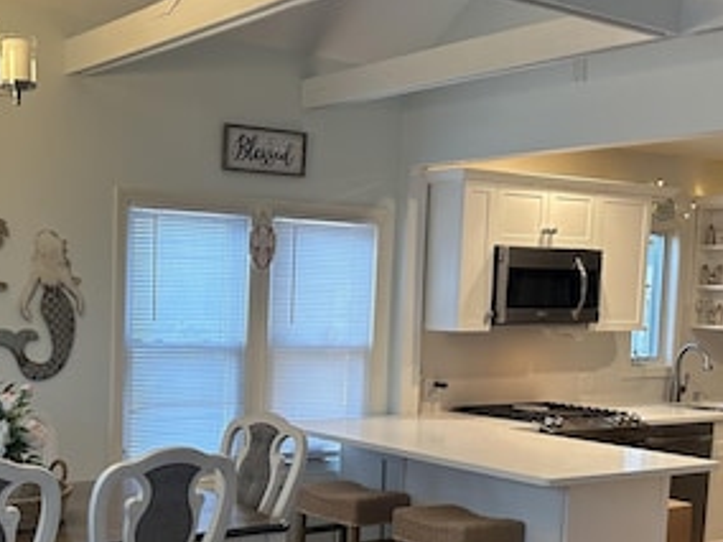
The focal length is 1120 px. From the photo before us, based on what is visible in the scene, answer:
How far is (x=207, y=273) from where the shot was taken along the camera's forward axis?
5325 millimetres

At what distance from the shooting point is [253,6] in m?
3.84

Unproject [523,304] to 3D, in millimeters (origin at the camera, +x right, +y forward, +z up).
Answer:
(814, 5957, -181)

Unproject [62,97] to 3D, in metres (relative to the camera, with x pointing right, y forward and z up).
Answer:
(-1.29, 4.83, 0.75)

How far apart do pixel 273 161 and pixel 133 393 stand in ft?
4.33

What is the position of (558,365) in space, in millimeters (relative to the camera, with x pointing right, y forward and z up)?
(1112, 6623, -550)

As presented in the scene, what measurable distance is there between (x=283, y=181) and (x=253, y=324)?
712mm

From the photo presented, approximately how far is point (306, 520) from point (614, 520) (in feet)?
5.05

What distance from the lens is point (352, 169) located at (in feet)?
19.2

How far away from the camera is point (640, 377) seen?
6988mm

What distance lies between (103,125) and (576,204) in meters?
2.62

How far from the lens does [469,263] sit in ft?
19.2

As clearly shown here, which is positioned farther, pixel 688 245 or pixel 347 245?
pixel 688 245

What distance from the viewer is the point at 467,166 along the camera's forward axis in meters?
5.86

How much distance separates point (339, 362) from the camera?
19.2 ft

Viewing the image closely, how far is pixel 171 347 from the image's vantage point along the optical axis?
17.1 feet

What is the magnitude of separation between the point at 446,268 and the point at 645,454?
59.2 inches

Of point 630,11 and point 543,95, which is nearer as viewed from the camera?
point 630,11

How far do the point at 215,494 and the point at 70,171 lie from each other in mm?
1818

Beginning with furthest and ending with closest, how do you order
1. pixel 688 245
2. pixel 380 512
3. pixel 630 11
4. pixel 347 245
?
pixel 688 245 → pixel 347 245 → pixel 380 512 → pixel 630 11

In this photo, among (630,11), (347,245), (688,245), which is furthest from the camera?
(688,245)

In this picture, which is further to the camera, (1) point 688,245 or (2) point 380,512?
(1) point 688,245

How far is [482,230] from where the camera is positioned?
232 inches
